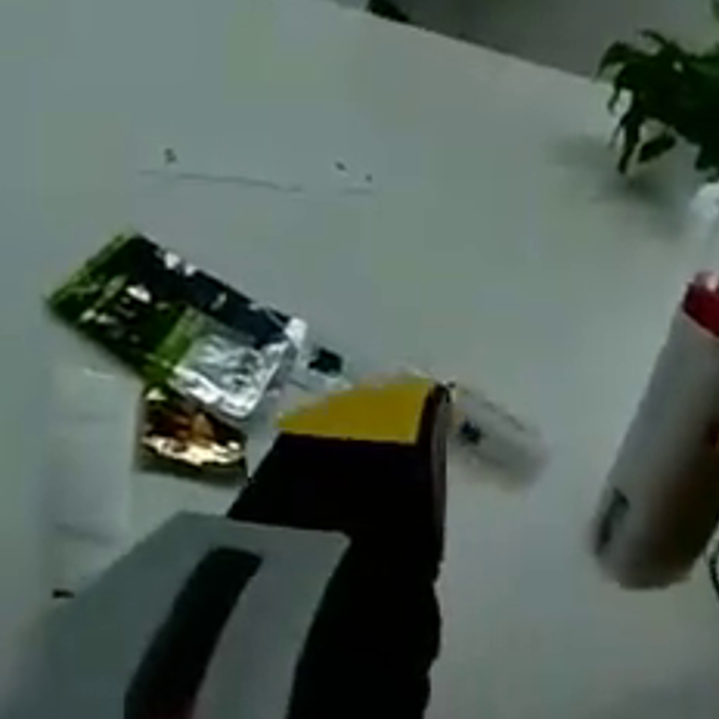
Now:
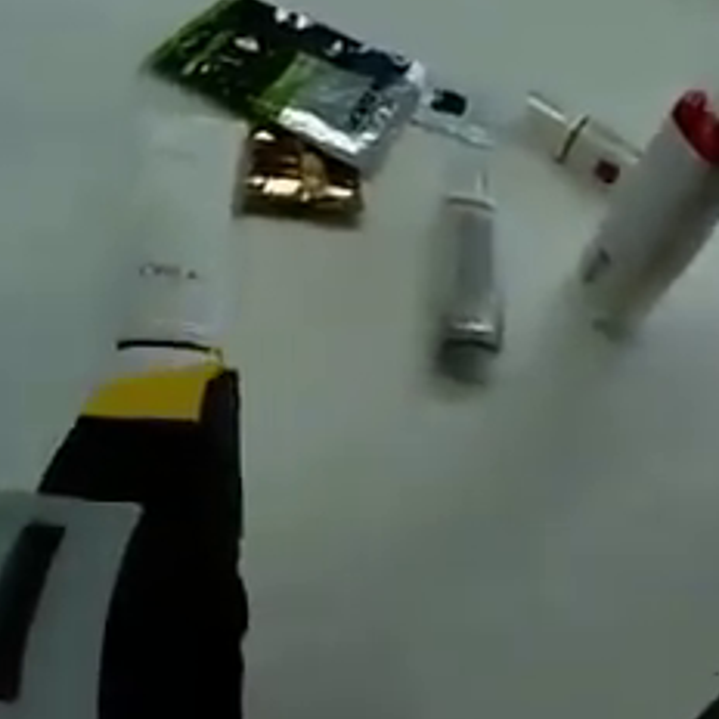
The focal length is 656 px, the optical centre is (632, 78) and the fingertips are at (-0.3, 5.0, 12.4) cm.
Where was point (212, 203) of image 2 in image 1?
[114, 464]
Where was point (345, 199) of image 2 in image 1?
[231, 463]
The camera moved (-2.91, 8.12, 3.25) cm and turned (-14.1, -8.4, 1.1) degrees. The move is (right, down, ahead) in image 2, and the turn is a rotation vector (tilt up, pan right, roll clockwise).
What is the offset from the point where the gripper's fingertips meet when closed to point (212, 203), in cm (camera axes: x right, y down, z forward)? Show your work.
Same point in image 1: (114, 464)
Lens distortion: too large to triangulate
Depth by eye: about 25.5 cm
Right of the camera: about -19.5 cm
Down from the camera: about 5.8 cm
From the fingertips = (right, down, depth) - fingertips = (-19.5, 5.8, 25.5) - (-0.3, 5.0, 12.4) = (-19.2, 0.8, 13.1) cm
Between the fingers? no
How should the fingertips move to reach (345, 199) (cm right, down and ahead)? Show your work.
Same point in image 1: (231, 463)
Lens distortion: too large to triangulate
Depth by eye: about 30.5 cm
Right of the camera: about -14.5 cm
Down from the camera: about 6.1 cm
From the fingertips = (right, down, depth) - fingertips = (-14.5, 6.1, 30.5) - (-0.3, 5.0, 12.4) = (-14.2, 1.1, 18.1) cm
Between the fingers? no
